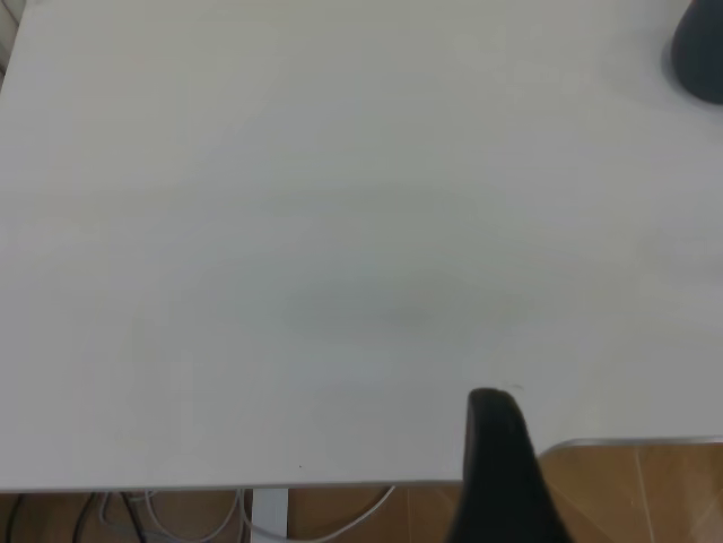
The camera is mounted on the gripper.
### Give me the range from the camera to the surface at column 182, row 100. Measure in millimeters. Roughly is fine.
587 millimetres.

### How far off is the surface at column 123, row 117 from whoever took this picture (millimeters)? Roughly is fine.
580 millimetres.

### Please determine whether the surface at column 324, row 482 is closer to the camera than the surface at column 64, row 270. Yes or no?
Yes.

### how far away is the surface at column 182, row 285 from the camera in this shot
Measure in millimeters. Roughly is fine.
511 millimetres.

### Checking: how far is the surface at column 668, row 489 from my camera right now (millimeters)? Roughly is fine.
1247 millimetres.

